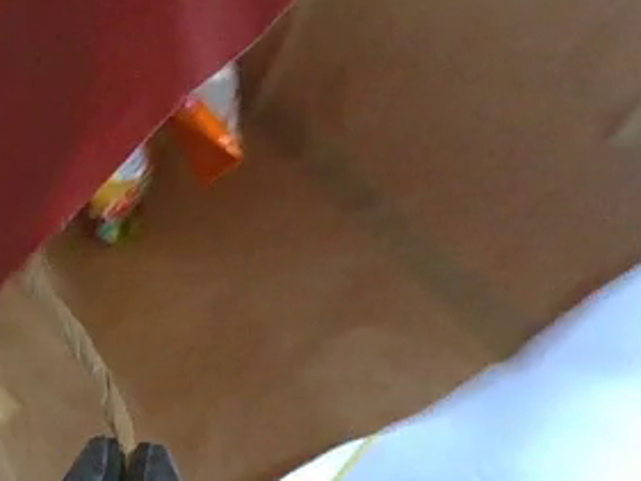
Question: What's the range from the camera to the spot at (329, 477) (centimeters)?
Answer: 61.9cm.

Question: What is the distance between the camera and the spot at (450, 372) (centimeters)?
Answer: 29.7cm.

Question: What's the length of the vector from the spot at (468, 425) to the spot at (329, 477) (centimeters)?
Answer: 22.3cm.

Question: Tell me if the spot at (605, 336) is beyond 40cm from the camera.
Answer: Yes.

